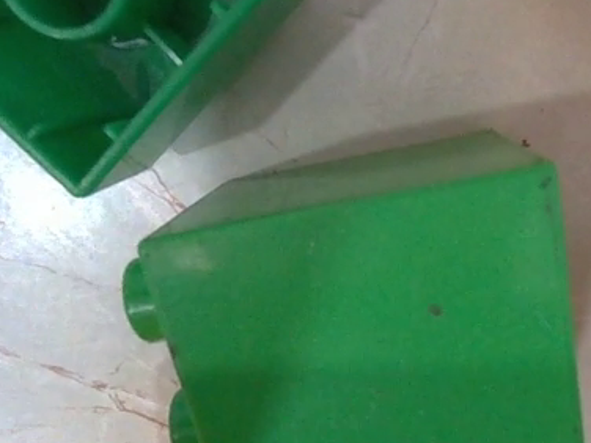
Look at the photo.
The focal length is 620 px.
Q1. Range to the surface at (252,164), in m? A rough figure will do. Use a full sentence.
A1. From where the picture was taken, the surface at (252,164) is about 0.09 m away.

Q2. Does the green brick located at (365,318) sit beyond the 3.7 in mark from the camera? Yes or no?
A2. No.

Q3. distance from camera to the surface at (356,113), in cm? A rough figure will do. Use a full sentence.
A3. Relative to the camera, the surface at (356,113) sits at a depth of 8 cm.

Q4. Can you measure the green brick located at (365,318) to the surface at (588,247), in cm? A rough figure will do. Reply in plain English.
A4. Straight-line distance, the green brick located at (365,318) to the surface at (588,247): 4 cm.

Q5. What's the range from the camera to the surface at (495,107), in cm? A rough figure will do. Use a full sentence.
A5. From where the picture was taken, the surface at (495,107) is about 8 cm away.

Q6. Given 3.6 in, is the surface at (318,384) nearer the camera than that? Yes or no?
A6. Yes.

